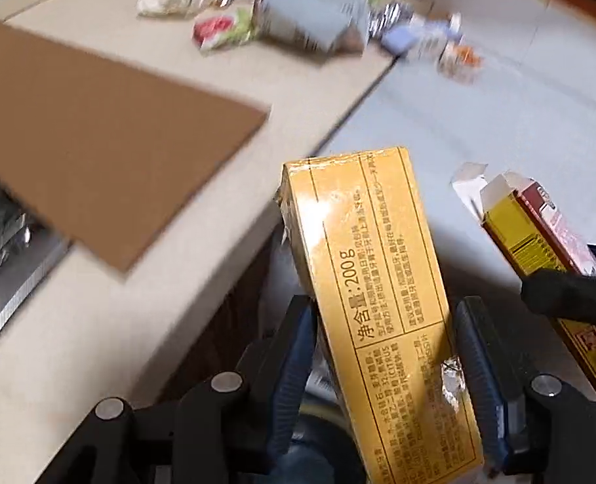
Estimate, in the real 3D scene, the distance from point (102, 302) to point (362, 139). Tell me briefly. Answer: Best guess: 22.6 cm.
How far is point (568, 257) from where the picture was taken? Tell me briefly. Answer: Roughly 13.2 cm from the viewpoint.
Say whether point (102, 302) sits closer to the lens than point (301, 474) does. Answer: Yes
